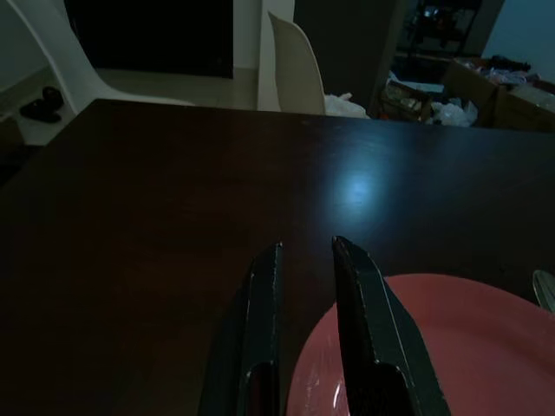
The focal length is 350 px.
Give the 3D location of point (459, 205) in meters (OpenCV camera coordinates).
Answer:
(0.188, -0.002, 0.365)

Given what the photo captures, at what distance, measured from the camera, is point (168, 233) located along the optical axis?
286 millimetres

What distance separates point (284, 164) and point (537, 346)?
0.27m

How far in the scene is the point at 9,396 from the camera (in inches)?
7.34

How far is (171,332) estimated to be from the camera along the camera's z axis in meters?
0.22

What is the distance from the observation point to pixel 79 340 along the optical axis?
21.1 cm

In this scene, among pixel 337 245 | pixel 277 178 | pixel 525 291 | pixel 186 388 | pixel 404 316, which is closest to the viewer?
pixel 404 316

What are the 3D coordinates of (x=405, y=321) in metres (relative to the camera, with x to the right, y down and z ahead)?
(0.027, 0.024, 0.074)

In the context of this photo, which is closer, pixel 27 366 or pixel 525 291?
pixel 27 366

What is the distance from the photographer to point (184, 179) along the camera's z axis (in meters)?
0.34

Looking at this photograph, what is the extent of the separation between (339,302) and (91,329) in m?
0.19

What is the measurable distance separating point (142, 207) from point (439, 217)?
28.1 cm

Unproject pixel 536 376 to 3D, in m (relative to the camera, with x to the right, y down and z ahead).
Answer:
(0.158, 0.105, 0.215)

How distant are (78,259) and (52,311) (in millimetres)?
44

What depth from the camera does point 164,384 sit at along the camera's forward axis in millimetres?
196

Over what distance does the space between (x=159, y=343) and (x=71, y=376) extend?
0.05 metres

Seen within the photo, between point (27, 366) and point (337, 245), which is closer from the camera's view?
point (337, 245)

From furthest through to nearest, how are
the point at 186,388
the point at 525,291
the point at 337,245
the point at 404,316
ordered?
the point at 525,291
the point at 186,388
the point at 337,245
the point at 404,316

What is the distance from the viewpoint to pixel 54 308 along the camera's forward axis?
0.23 meters

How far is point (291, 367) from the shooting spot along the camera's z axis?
202 millimetres

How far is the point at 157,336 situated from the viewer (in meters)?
0.22

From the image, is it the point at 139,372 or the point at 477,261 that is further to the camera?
the point at 477,261
